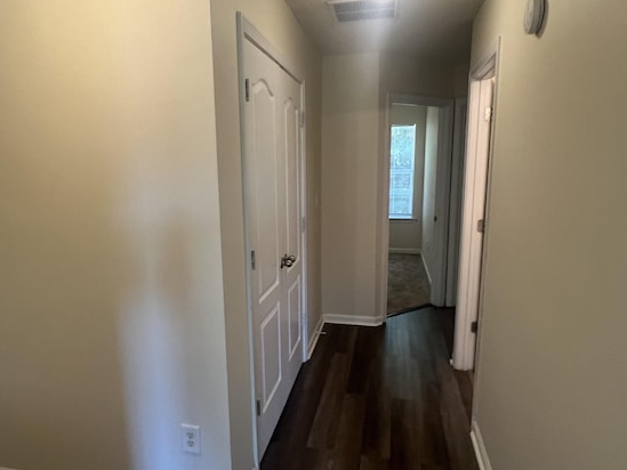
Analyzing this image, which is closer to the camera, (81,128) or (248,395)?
(81,128)

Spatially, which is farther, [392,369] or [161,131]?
[392,369]

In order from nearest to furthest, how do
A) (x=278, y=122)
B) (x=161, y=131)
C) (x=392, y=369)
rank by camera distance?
(x=161, y=131) → (x=278, y=122) → (x=392, y=369)

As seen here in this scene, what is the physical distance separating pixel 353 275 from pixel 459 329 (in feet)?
3.47

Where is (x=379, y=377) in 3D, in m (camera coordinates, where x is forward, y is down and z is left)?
(2.92, 0.98, -0.45)

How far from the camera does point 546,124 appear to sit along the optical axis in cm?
139

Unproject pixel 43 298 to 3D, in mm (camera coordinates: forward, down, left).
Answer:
(1682, 260, 1103)

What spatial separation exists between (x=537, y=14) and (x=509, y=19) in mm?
463

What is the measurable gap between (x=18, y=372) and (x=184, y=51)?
1.52m

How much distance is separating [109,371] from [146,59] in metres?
1.21

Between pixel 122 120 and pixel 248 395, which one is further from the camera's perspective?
pixel 248 395

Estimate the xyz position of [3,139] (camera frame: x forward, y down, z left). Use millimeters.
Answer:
(1592, -367, 1195)

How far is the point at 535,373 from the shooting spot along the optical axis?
4.69 ft

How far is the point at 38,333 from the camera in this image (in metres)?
1.72

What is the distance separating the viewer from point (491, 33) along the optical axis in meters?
2.16

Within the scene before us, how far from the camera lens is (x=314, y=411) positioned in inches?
99.0

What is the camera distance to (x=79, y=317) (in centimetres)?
167

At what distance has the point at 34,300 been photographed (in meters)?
1.69

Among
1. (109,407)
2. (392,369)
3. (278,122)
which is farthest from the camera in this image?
(392,369)

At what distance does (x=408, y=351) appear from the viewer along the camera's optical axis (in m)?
3.29

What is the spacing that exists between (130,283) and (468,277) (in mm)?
2124

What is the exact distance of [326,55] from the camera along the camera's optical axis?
11.3 feet

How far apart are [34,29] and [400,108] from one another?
18.4 feet
